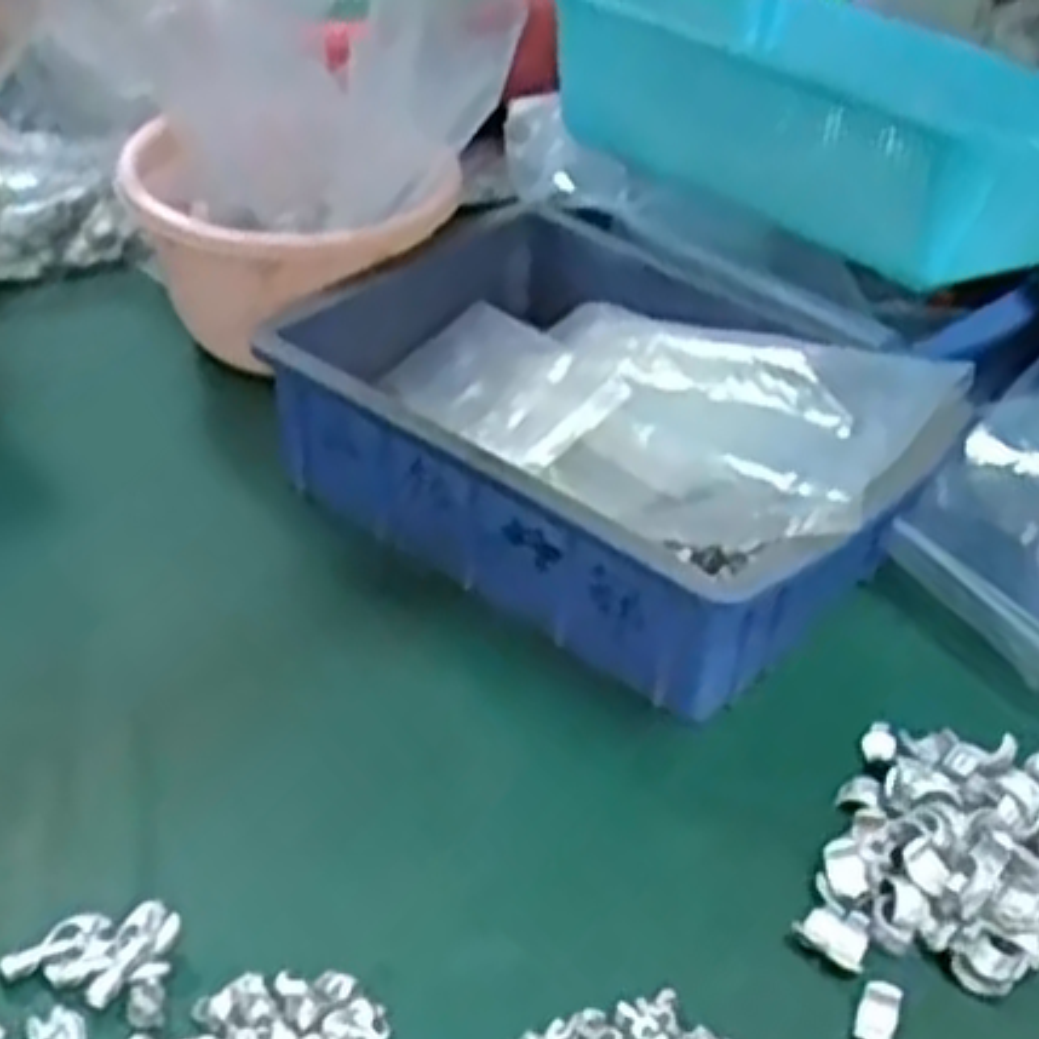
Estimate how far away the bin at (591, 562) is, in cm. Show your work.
Edge pixels: (353, 280), (860, 582)
True span: about 24.4 cm
Apparent span = sqrt((860 - 353)^2 + (582 - 280)^2) = 590 px
Focal length: about 1580 px
Distance = focal length * true span / apparent span = 1580 * 24.4 / 590 = 65.3 cm
